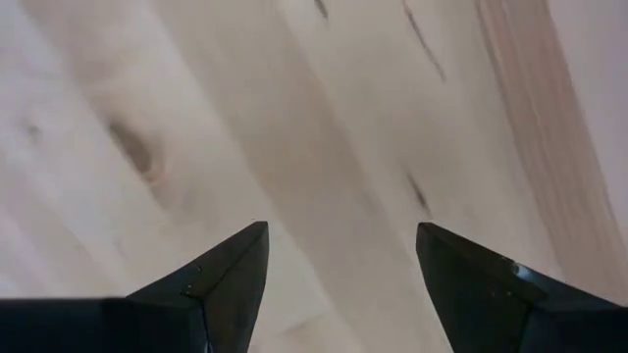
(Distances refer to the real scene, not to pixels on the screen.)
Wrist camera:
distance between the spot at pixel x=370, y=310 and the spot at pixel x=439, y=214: 5.2 cm
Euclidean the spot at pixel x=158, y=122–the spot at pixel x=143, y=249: 5.4 cm
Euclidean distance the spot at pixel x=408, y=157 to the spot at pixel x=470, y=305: 5.8 cm
